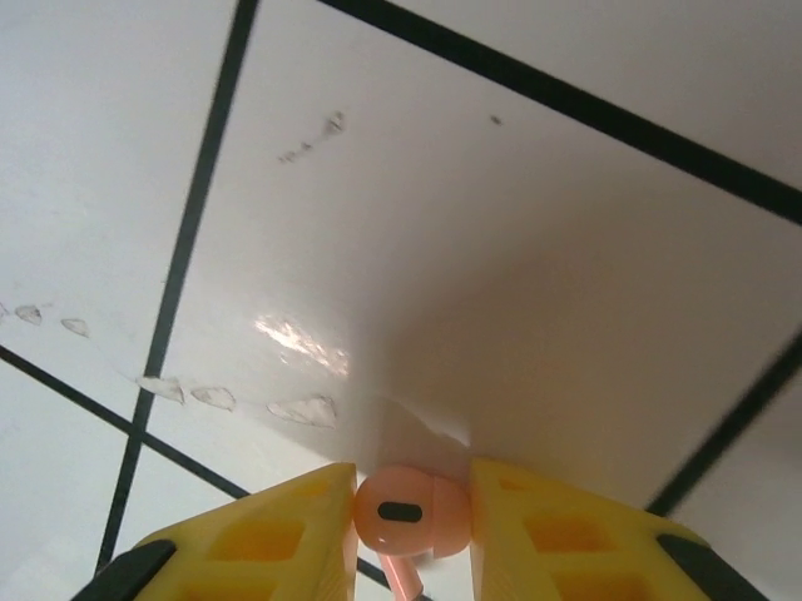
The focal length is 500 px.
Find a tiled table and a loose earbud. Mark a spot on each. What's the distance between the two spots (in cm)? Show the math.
Tiled table: pixel (525, 251), depth ≈ 7.9 cm
Loose earbud: pixel (411, 512), depth ≈ 8.7 cm
Difference across the image ≈ 4.9 cm
Depth difference = 8.7 - 7.9 = 0.8 cm
Distance = √(difference across the image² + depth difference²) = √(4.9² + 0.8²) = 5.0 cm
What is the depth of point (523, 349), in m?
0.084
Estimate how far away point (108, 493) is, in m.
0.124
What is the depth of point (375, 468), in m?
0.099
